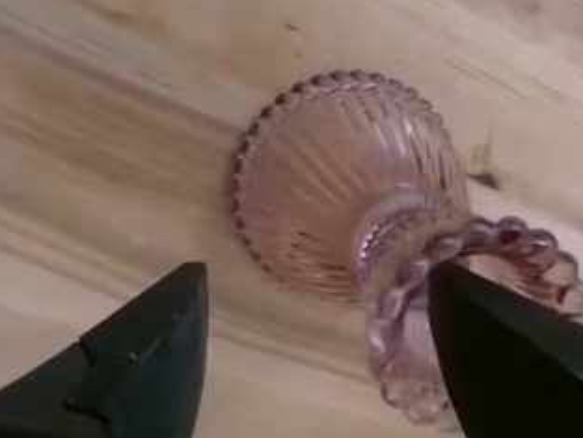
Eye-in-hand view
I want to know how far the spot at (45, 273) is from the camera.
17.5 cm from the camera.
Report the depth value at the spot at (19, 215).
The camera is 16.8 cm from the spot at (19, 215).
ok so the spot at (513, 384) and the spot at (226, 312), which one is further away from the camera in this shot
The spot at (226, 312) sits farther back.
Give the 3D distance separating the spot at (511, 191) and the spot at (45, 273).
Just about 14.6 cm.
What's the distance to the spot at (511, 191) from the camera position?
About 19.6 cm from the camera.
